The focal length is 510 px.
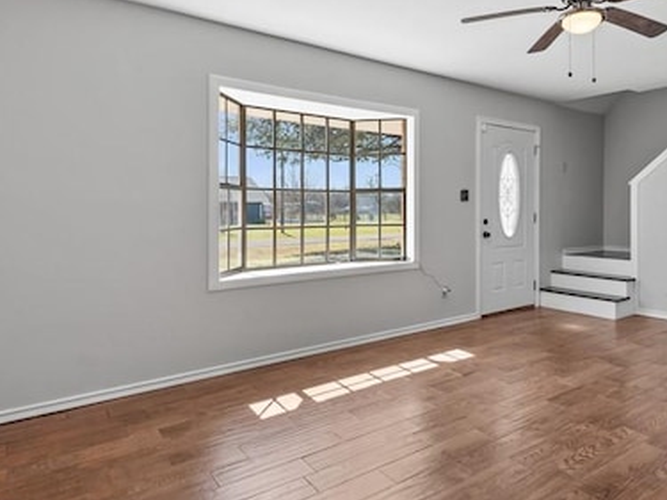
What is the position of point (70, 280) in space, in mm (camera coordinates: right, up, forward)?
(-1551, -180, 3381)

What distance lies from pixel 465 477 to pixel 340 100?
10.4ft

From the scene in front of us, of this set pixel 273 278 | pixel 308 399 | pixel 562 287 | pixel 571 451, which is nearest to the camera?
pixel 571 451

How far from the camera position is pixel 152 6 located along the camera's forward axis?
11.6 ft

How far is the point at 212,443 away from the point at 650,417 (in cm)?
241

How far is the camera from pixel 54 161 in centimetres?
332

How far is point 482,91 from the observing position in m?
5.30

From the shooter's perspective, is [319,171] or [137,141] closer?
[137,141]

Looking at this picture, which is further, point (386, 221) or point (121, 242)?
point (386, 221)

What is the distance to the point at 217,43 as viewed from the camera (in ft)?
12.5

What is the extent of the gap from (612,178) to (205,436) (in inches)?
239

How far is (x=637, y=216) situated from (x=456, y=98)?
7.95 ft

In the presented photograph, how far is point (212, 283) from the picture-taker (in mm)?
3840

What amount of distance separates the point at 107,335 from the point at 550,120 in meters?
5.20

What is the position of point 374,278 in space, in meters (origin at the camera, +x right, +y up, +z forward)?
(0.40, -0.26, 4.66)

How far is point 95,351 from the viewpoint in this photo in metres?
3.47

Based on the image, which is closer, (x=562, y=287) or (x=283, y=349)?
(x=283, y=349)

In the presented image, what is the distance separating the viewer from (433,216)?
499 cm

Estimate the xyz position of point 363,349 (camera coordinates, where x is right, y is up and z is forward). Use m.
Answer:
(0.29, -0.85, 4.41)

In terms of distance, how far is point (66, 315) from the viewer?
338 centimetres

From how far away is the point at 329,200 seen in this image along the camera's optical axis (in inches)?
190

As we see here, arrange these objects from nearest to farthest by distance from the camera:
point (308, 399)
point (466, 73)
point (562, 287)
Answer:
point (308, 399) < point (466, 73) < point (562, 287)

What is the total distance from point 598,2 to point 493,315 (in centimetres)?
358
